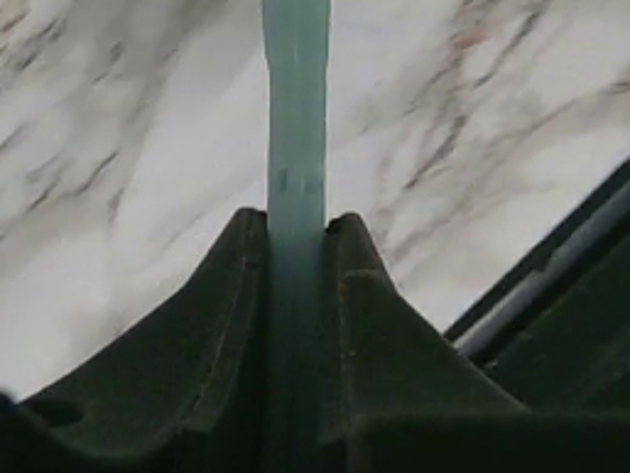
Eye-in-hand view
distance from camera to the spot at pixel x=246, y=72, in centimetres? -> 25.9 centimetres
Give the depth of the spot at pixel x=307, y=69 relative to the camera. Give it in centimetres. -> 14.1 centimetres
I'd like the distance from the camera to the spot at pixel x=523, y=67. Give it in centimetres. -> 28.9 centimetres
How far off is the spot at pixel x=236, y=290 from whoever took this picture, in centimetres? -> 10.7 centimetres
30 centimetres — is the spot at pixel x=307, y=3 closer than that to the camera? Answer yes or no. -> yes
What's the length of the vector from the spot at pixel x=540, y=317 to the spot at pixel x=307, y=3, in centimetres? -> 26.8 centimetres
